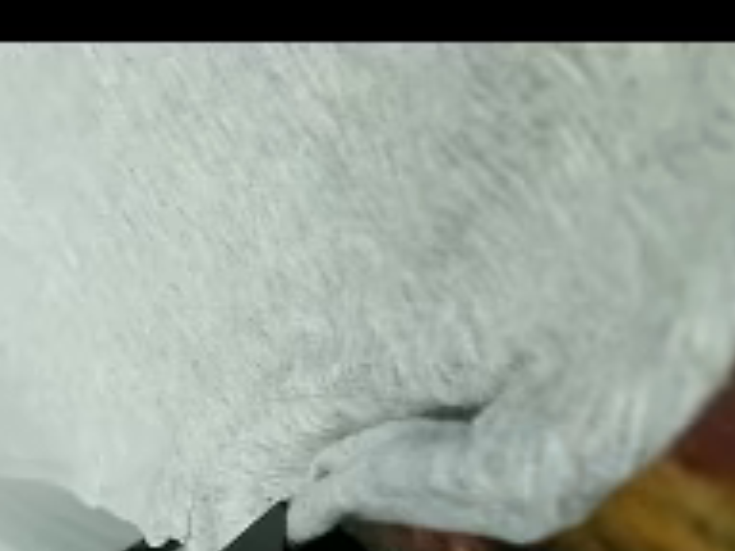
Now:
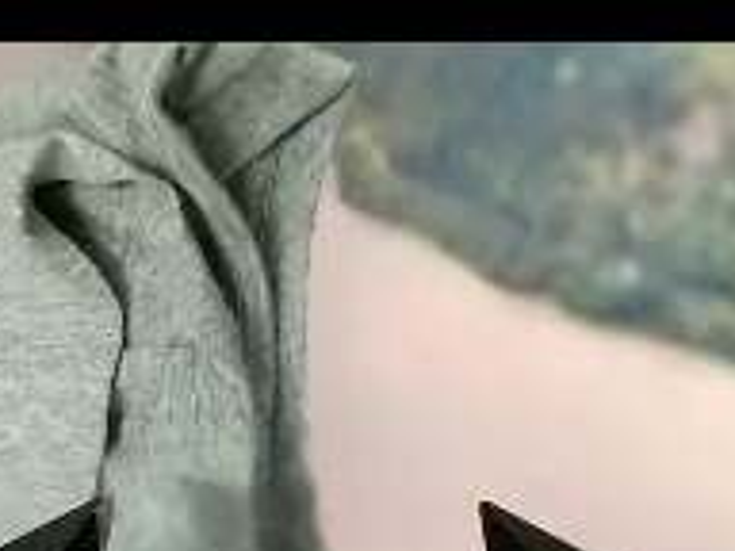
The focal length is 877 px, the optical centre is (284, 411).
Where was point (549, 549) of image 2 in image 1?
on the gripper
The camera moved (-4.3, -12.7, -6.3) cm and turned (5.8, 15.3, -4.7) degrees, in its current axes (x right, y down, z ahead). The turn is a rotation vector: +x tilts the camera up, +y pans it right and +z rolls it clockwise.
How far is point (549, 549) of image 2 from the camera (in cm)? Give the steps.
Match in image 1: it moves with the camera, so can't triangulate
Estimated depth: about 14.5 cm
